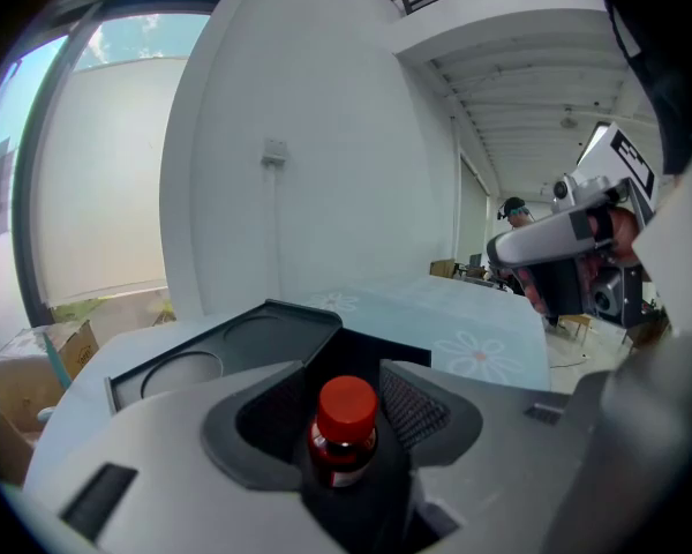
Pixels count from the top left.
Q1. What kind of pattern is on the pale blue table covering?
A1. White flowers

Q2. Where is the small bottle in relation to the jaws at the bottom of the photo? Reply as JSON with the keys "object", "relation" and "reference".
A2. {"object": "small bottle", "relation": "between", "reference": "gripper jaws"}

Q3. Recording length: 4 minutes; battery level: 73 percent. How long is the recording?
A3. The recording is 4 minutes long.

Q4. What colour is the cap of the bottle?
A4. Red

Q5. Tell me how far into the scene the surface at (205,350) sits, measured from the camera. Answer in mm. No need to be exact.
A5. It's about 153 mm away.

